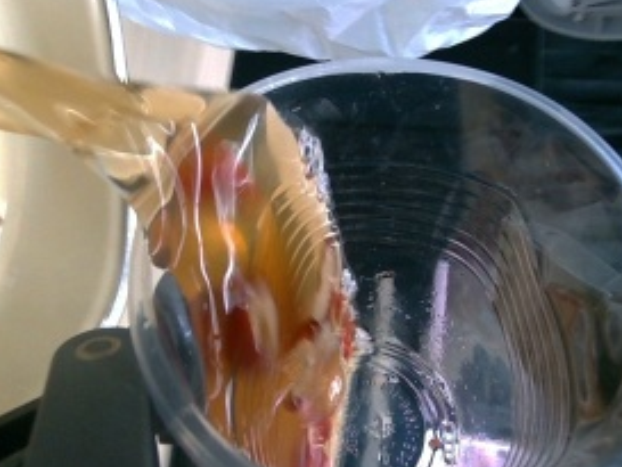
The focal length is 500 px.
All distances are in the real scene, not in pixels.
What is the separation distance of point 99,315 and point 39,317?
1.4 cm

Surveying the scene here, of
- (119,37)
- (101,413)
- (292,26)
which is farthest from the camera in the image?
(292,26)

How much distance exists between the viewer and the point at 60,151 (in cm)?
13.3

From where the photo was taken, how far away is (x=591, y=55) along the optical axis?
7.001 feet

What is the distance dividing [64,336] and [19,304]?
0.015 meters

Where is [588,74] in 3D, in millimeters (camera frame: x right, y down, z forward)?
(1250, -717, 2151)

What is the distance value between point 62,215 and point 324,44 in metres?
0.137

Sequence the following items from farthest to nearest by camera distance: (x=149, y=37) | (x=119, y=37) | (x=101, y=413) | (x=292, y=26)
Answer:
1. (x=149, y=37)
2. (x=292, y=26)
3. (x=119, y=37)
4. (x=101, y=413)

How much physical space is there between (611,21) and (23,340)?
0.283 m

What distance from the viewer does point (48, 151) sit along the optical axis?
0.132 m

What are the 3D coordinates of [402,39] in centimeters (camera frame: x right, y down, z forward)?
(3.9, -8.2, 20.6)

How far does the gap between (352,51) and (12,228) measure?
0.154 meters

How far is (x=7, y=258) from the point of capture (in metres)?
0.131

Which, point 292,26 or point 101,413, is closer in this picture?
point 101,413

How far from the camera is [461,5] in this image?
0.617 ft

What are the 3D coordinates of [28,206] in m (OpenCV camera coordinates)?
(-0.074, -0.007, 0.133)

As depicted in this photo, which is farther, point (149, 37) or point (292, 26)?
point (149, 37)

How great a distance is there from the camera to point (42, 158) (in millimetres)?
132

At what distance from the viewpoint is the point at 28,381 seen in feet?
0.393

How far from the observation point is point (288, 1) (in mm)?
188

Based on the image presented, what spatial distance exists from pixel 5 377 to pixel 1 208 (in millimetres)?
42

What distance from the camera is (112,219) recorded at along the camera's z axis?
138 millimetres
